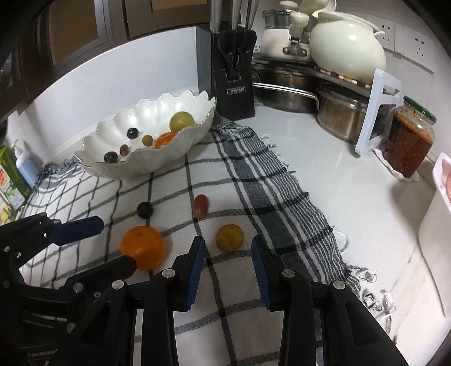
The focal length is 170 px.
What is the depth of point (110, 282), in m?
0.08
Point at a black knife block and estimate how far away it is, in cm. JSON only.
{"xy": [232, 82], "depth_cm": 29.8}
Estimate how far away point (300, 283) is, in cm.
6.8
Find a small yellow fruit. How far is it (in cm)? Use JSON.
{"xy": [230, 237], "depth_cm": 15.5}
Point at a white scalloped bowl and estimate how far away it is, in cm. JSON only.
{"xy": [180, 146], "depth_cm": 22.0}
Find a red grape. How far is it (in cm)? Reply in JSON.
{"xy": [201, 209], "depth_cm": 19.1}
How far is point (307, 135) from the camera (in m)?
0.30
